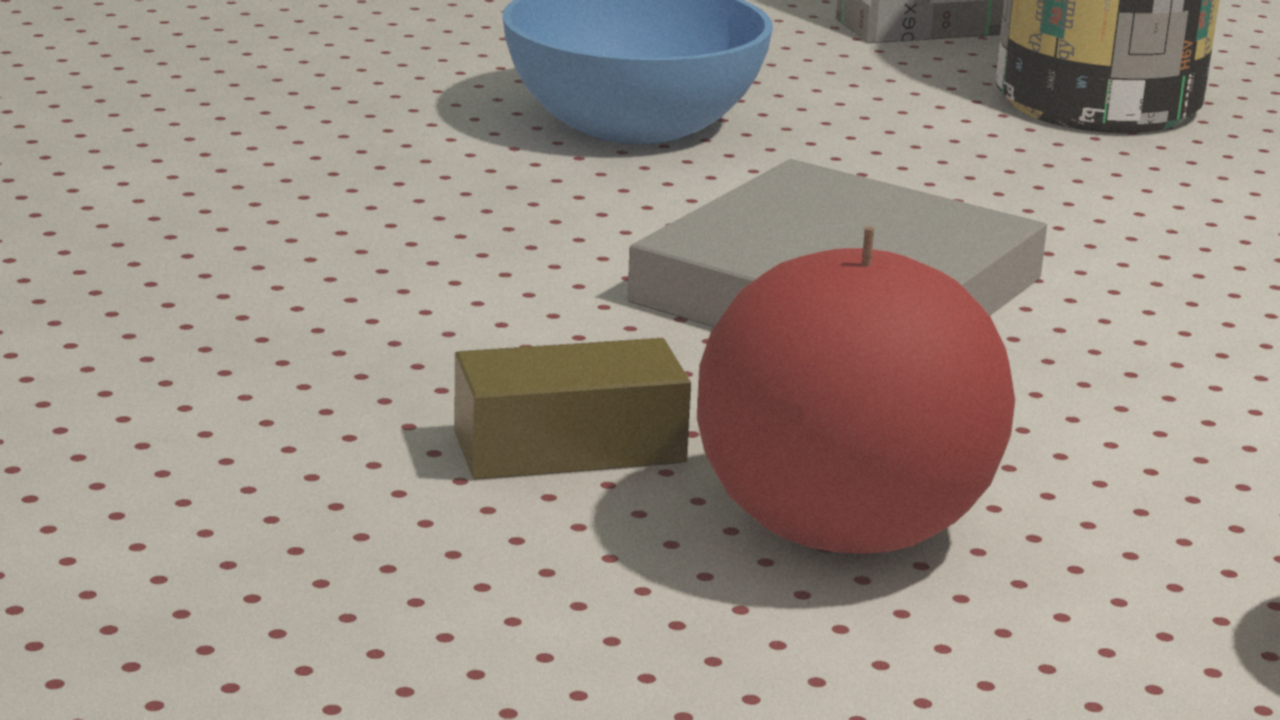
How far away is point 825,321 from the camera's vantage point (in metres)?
0.59

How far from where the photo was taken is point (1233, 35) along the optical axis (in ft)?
3.51

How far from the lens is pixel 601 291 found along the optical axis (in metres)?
0.78

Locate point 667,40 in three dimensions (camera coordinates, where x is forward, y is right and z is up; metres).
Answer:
(0.954, 0.011, 0.129)

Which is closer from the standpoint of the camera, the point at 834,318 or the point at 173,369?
the point at 834,318

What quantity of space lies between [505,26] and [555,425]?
286 millimetres

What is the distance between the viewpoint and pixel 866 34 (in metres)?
1.03

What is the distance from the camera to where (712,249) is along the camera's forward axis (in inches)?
29.82

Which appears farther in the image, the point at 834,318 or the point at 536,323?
the point at 536,323

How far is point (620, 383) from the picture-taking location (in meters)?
0.65

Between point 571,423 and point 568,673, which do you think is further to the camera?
point 571,423

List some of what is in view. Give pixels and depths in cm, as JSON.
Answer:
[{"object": "bowl", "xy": [637, 83], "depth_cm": 86.6}]

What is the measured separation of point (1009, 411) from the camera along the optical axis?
1.981 feet

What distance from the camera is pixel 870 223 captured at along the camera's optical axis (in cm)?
78.4

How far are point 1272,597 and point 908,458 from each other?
0.11 metres

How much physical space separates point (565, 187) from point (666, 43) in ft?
0.40

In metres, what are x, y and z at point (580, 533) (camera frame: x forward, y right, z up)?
(0.627, -0.016, -0.046)

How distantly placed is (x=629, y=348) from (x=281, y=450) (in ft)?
0.34
